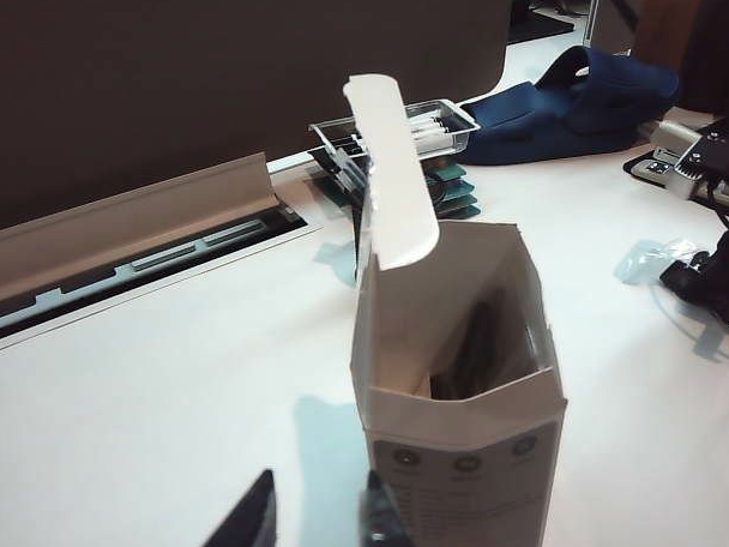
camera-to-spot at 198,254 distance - 59cm.
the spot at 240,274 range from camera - 56cm.
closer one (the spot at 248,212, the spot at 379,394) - The spot at 379,394.
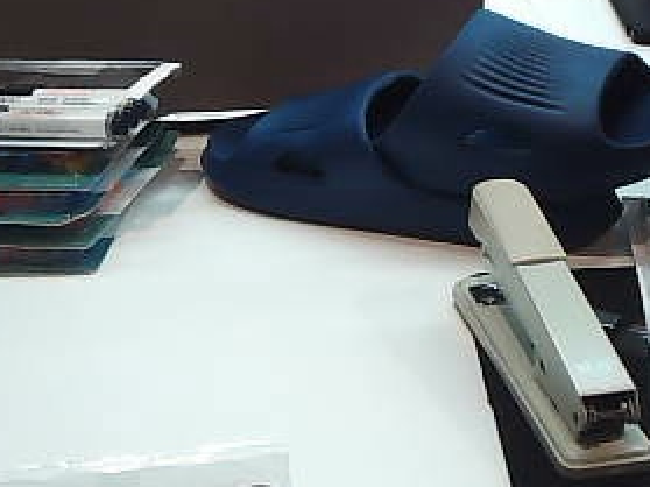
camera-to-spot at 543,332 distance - 43cm.
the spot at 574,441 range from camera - 41cm.
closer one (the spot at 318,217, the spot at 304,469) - The spot at 304,469.
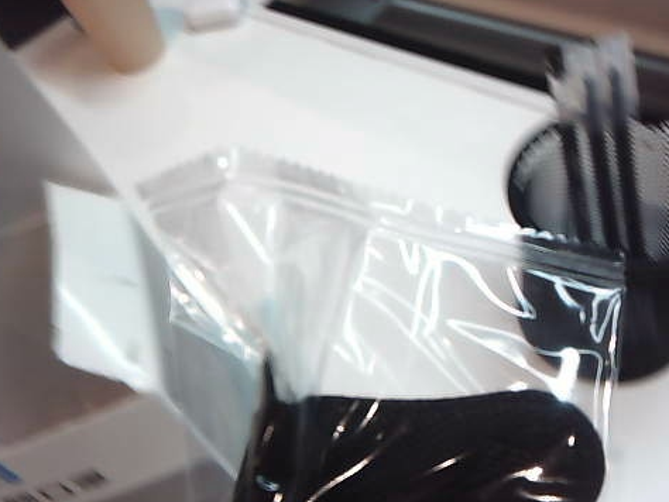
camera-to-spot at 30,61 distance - 65cm.
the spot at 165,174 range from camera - 49cm.
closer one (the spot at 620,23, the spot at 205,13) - The spot at 620,23.
